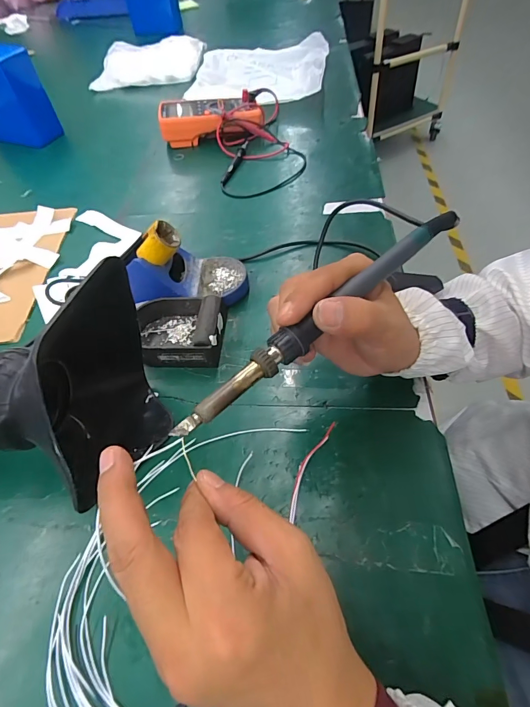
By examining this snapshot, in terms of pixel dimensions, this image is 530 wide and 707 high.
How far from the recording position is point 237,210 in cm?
56.3

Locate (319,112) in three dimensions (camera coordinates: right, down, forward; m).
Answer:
(0.102, -0.454, 0.718)

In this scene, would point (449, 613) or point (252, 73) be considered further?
point (252, 73)

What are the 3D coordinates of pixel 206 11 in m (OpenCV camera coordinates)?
(-0.187, -1.081, 1.206)

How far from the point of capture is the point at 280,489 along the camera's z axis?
316 mm

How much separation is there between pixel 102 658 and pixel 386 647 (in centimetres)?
19.0

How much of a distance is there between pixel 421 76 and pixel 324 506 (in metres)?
2.064

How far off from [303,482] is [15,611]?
9.24 inches

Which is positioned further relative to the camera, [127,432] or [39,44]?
[39,44]

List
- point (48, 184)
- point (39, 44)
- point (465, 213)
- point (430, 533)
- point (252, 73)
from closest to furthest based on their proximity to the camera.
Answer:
point (430, 533) < point (48, 184) < point (252, 73) < point (39, 44) < point (465, 213)

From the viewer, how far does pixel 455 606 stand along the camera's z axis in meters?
0.257

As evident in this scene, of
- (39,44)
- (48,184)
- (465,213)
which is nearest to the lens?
(48,184)

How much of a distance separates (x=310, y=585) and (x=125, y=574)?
82mm

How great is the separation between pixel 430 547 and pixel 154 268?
1.189 feet

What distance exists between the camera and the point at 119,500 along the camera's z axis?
0.550ft

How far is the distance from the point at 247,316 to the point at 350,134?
0.453 meters

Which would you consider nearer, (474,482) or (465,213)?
(474,482)

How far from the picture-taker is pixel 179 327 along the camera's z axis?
0.424 meters

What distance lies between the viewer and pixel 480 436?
18.30 inches

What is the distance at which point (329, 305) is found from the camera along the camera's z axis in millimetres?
224

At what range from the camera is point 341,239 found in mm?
491

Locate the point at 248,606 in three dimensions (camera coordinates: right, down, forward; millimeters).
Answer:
(-6, 97, 147)

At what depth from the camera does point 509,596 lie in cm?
38.8
